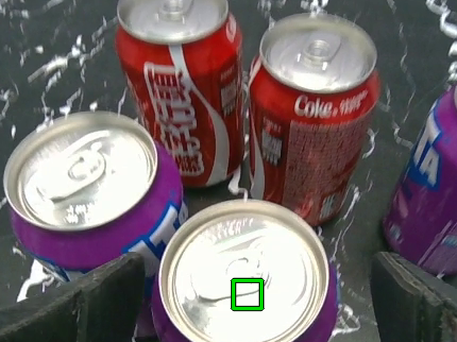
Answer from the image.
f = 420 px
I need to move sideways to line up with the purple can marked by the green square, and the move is 3 millimetres to the left.
